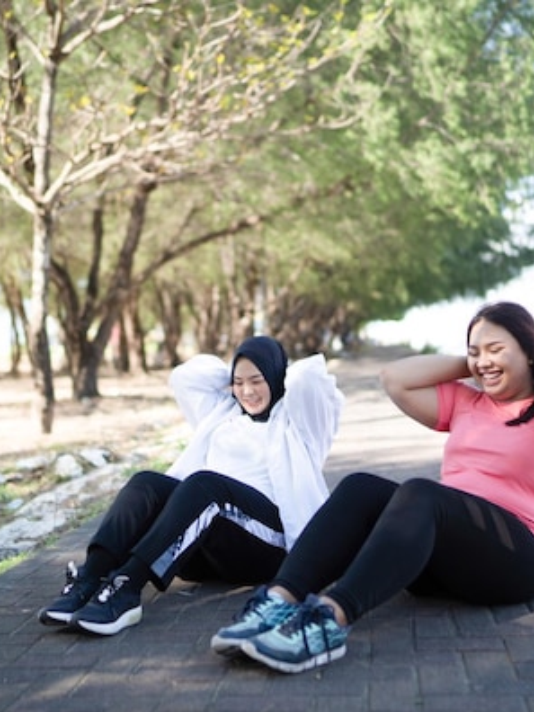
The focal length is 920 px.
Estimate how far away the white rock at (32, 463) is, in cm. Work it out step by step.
Endpoints: (14, 466), (53, 459)
Real span: about 43.1 cm
Span in the image = sqrt((53 - 14)^2 + (466 - 459)^2) = 40 px
Distance = focal length * real span / span in the image = 920 * 43.1 / 40 = 991.3 cm
